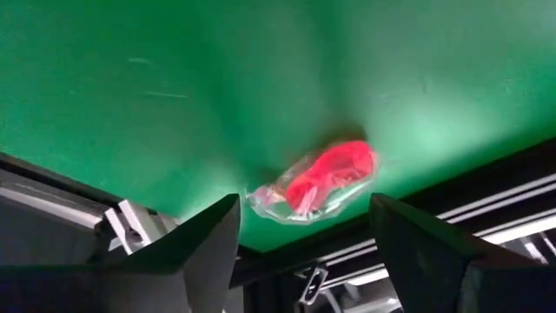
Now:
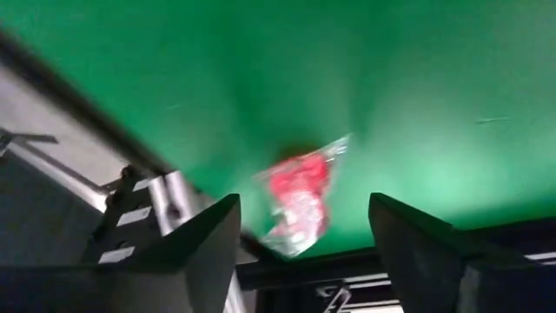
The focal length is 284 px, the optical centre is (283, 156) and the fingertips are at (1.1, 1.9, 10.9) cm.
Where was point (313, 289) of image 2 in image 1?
[291, 273]
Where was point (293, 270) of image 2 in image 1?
[274, 259]
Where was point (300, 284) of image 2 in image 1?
[281, 271]
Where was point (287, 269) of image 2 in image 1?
[267, 259]
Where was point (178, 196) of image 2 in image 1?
[133, 221]
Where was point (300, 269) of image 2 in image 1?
[280, 257]
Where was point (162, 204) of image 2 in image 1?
[121, 231]
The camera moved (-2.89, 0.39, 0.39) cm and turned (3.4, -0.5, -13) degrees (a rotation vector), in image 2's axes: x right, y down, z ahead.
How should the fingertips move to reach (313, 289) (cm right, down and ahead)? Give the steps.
Same point in image 1: (291, 273)
Lens distortion: small
Corrected for the turn = (291, 273) rotated by (-3.4, 0.5, 13) degrees = (265, 292)
Disparity in x = 265 - 313 = -48 px
Pixels from centre = 265 - 283 = -18 px
Depth = (focal length · move right - pixels from centre · move ahead) / disparity = (284 · (-2.89) - (-18) · 0.39) / (-48) = (-820.76 - (-7.02)) / (-48) = -813.74 / (-48) = 17.0 cm
Right of the camera = (x - centre x) · depth / focal length = (313 - 283) · 17.0 / 284 = 1.8 cm
Down from the camera = (y - centre y) · depth / focal length = (289 - 156) · 17.0 / 284 = 8.0 cm
From the fingertips = (right, down, depth) - fingertips = (1.8, 8.0, 17.0) - (1.1, 1.9, 10.9) = (0.7, 6.1, 6.1) cm
Would closing now pinch that exact spot? no
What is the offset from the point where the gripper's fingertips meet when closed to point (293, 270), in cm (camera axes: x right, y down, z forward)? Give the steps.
Same point in image 1: (274, 259)
Lens distortion: small
Corrected for the turn = (274, 259) rotated by (-3.4, 0.5, 13) degrees = (251, 274)
Disparity in x = 251 - 293 = -42 px
Pixels from centre = 251 - 283 = -32 px
Depth = (focal length · move right - pixels from centre · move ahead) / disparity = (284 · (-2.89) - (-32) · 0.39) / (-42) = (-820.76 - (-12.48)) / (-42) = -808.28 / (-42) = 19.2 cm
Right of the camera = (x - centre x) · depth / focal length = (293 - 283) · 19.2 / 284 = 0.7 cm
Down from the camera = (y - centre y) · depth / focal length = (270 - 156) · 19.2 / 284 = 7.7 cm
From the fingertips = (right, down, depth) - fingertips = (0.7, 7.7, 19.2) - (1.1, 1.9, 10.9) = (-0.4, 5.8, 8.3) cm
Would closing now pinch that exact spot? no
